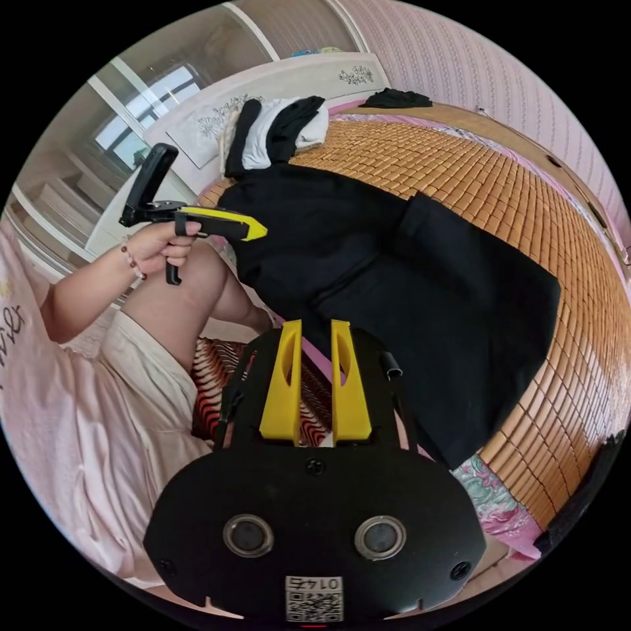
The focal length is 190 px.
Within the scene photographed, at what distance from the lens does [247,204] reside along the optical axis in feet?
1.396

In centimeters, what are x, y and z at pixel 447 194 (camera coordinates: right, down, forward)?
(29.1, -28.7, 29.1)

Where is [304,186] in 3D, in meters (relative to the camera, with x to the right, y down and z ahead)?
(-0.030, -0.333, 0.384)

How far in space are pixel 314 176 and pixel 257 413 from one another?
507mm

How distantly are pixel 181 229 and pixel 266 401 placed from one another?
24.2 cm

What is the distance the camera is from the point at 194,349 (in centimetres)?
38.6

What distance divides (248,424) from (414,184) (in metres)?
0.515

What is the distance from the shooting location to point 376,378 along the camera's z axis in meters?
0.078

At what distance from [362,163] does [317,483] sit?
63.2 cm

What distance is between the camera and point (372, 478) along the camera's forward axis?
4.0 centimetres

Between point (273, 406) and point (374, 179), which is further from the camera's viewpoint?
point (374, 179)

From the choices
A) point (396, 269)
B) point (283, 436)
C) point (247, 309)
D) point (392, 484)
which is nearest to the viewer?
point (392, 484)

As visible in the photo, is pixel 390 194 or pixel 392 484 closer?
pixel 392 484

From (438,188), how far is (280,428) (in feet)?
1.687

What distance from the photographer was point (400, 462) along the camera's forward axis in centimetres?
4.3

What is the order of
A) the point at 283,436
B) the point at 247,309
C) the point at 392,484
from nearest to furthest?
the point at 392,484 → the point at 283,436 → the point at 247,309

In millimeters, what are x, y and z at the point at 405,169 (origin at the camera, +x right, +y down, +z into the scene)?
(231, -400, 351)

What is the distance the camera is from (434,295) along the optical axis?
0.242m

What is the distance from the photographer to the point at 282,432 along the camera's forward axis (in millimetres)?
59

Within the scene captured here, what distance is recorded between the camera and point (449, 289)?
0.235 meters

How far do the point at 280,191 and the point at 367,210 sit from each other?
24.3cm

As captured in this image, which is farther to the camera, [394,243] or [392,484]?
[394,243]

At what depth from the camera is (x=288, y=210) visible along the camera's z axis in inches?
14.50
